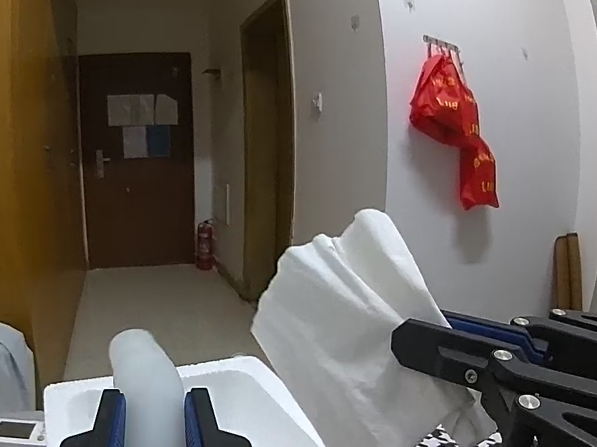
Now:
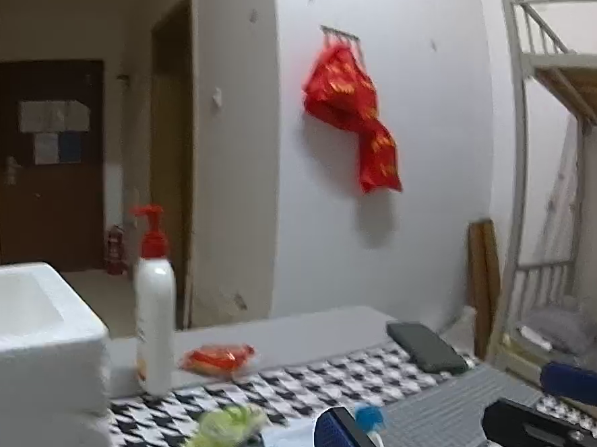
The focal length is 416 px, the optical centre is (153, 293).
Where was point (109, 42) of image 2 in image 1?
[195, 36]
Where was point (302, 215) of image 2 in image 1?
[407, 231]
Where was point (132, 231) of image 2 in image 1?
[224, 228]
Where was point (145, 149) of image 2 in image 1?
[238, 146]
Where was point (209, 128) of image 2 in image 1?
[309, 133]
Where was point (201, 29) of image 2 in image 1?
[296, 29]
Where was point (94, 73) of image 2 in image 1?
[181, 66]
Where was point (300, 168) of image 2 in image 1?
[406, 184]
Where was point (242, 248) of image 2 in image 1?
hidden
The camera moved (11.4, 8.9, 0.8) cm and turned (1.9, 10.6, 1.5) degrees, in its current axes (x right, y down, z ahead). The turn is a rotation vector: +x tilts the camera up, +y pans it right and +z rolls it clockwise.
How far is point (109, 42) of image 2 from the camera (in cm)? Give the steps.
Match in image 1: (195, 36)
Lens distortion: too large to triangulate
Estimated depth ~ 343.0 cm
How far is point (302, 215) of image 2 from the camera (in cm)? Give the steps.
Match in image 1: (407, 231)
Lens distortion: too large to triangulate
Estimated depth ~ 146.6 cm
